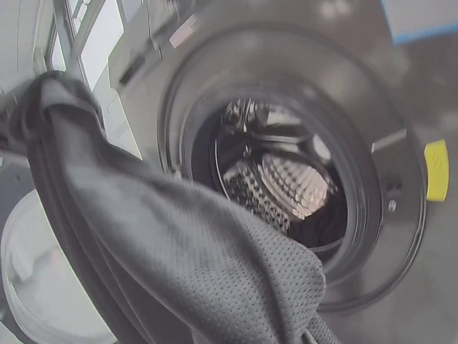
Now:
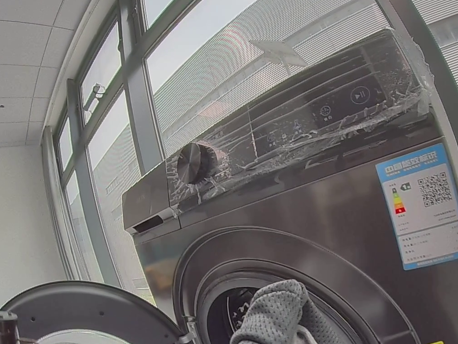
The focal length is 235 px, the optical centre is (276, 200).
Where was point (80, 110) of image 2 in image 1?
[69, 21]
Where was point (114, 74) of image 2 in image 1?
out of view
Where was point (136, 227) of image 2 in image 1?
[121, 80]
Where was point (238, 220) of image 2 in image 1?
[215, 24]
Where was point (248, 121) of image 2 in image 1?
out of view
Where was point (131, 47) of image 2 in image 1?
out of view
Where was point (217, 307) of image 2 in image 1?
[201, 145]
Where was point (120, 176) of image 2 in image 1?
hidden
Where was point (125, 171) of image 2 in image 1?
hidden
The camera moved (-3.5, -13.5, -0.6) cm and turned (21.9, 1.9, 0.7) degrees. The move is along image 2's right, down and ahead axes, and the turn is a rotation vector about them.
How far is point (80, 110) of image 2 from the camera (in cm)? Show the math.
Match in image 1: (69, 21)
Lens distortion: too large to triangulate
Depth ~ 218.6 cm
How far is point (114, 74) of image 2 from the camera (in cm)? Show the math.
Match in image 1: out of view, so can't triangulate
Depth ~ 164.5 cm
